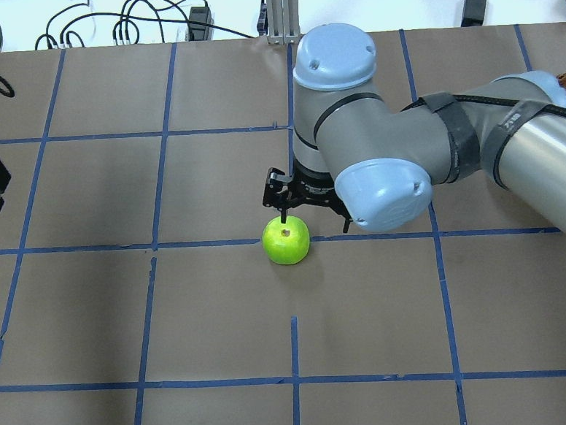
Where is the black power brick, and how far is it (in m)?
(197, 32), 1.168 m
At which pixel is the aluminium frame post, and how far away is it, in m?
(283, 25), 1.026 m
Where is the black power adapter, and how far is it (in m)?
(474, 7), 1.157 m
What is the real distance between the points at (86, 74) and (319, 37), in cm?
76.6
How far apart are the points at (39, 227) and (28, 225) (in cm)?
2.2
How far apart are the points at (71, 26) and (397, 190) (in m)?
1.084
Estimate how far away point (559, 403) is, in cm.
74.9
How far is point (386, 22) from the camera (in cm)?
118.0
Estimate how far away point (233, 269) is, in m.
0.866
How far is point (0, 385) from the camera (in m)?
0.805
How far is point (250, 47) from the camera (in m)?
1.079
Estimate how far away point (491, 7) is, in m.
1.176
